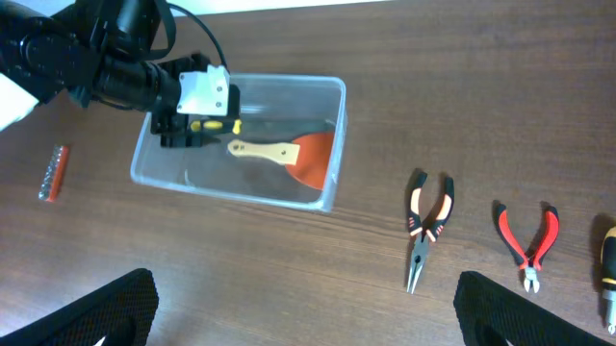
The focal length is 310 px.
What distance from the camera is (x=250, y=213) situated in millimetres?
515

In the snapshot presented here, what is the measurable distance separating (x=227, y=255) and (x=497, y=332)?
472 mm

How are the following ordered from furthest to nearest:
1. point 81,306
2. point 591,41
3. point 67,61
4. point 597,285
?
point 591,41 → point 597,285 → point 67,61 → point 81,306

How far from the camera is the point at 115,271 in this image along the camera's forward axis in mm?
553

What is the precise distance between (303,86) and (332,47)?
0.150 metres

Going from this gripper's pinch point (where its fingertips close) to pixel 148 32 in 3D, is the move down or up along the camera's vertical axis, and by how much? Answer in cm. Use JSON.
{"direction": "up", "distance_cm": 18.4}

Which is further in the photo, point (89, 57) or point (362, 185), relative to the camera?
point (362, 185)

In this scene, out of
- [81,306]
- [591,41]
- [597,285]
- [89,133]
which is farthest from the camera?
[89,133]

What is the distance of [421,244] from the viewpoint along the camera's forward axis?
0.422m

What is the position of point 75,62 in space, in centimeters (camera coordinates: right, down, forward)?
(-20.6, -9.8, 27.8)

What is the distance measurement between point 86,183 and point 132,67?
16.46 inches

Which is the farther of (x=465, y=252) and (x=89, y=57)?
(x=465, y=252)

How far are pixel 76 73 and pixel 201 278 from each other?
0.348 metres

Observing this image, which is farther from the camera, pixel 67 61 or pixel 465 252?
pixel 465 252

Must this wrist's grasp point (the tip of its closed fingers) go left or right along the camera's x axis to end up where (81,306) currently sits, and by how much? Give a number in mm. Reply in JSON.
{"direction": "left", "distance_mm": 49}

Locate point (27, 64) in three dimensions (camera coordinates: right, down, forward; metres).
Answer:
(-0.227, -0.088, 0.253)

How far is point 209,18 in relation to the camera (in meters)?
0.678

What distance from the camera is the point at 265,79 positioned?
46.9cm

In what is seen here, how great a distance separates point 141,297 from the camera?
0.284 feet

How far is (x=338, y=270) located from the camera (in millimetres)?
452

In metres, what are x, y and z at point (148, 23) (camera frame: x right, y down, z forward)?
(-0.165, -0.157, 0.326)

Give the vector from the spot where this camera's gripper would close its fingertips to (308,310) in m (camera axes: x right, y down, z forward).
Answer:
(0.005, 0.165, 0.353)

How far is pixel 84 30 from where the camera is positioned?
0.968 feet

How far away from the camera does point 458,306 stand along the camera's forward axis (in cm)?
9.4

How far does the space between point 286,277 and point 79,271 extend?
1.332 feet

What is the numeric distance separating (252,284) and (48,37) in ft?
1.266

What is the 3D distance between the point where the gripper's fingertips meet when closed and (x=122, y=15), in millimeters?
338
